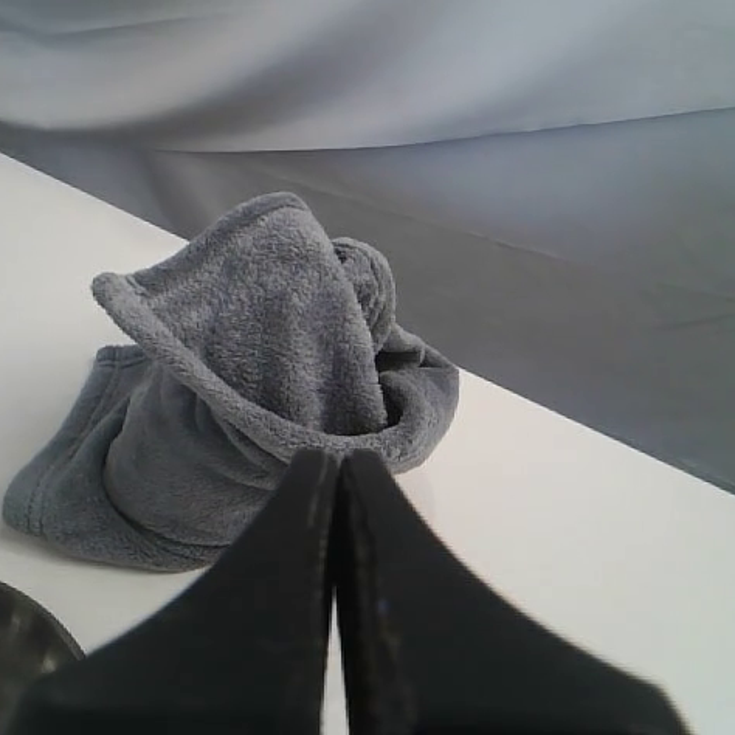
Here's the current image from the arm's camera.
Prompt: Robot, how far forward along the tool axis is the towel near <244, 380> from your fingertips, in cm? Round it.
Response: 24

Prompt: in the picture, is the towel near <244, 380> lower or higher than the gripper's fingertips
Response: higher

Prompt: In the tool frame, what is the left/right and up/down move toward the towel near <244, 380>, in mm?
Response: left 40; down 80

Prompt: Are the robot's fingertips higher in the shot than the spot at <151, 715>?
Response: yes

